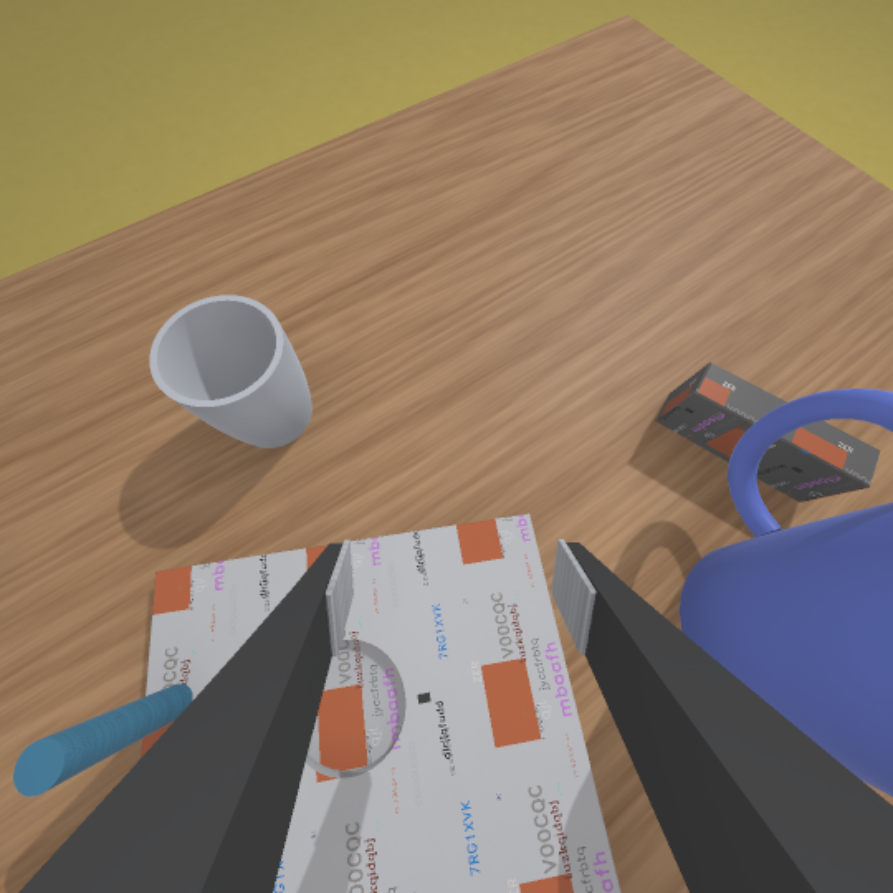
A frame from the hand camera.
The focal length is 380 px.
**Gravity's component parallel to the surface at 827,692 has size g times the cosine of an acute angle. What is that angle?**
4 degrees

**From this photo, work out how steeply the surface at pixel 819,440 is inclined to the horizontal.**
0 degrees

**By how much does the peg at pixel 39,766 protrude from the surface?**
6 centimeters

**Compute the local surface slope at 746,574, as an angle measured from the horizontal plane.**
85 degrees

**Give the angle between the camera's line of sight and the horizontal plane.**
70 degrees

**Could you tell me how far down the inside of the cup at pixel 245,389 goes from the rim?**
6 centimeters

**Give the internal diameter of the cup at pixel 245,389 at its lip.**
5 centimeters

